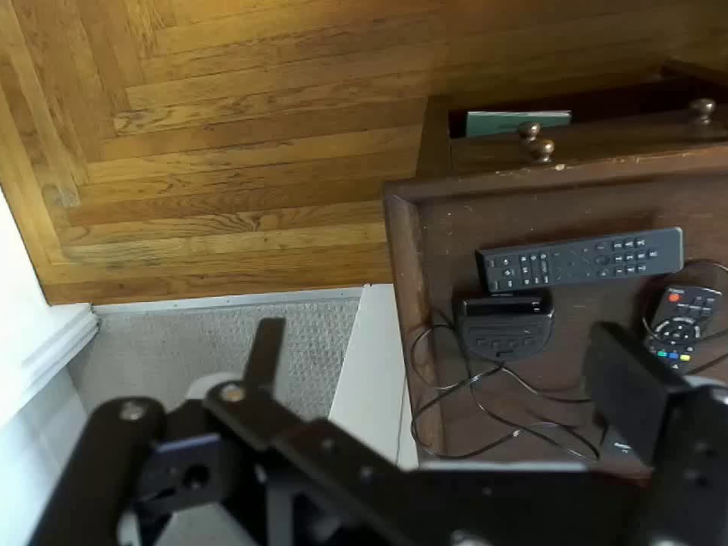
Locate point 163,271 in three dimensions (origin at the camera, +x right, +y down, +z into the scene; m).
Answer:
(-0.530, -0.003, 1.439)

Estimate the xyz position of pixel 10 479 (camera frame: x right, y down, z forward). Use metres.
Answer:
(-0.925, 0.542, 1.401)

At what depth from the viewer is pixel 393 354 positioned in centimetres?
80.0

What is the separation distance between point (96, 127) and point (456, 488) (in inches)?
55.71

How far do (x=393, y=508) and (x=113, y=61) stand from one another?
136.8 centimetres

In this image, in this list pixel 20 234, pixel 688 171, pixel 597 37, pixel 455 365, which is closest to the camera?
pixel 688 171

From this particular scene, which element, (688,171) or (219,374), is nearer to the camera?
(688,171)

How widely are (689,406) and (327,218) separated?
3.982ft

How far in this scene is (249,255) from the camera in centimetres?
138.2

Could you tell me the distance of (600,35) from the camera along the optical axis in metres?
1.078

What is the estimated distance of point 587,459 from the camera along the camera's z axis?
0.662m

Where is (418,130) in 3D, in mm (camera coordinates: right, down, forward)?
(114, -302, 1190)

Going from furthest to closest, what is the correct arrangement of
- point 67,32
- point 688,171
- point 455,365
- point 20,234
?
1. point 20,234
2. point 67,32
3. point 455,365
4. point 688,171

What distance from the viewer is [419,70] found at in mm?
1144

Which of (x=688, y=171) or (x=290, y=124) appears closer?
(x=688, y=171)

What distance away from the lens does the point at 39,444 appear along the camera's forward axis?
1.506 meters

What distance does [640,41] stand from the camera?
1.075 m

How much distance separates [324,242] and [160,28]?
1.936 feet

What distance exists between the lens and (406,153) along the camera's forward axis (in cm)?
121.8

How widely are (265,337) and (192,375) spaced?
152.0 centimetres

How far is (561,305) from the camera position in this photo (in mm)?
590

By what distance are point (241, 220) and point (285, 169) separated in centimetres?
17.7

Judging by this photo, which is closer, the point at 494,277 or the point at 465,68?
the point at 494,277
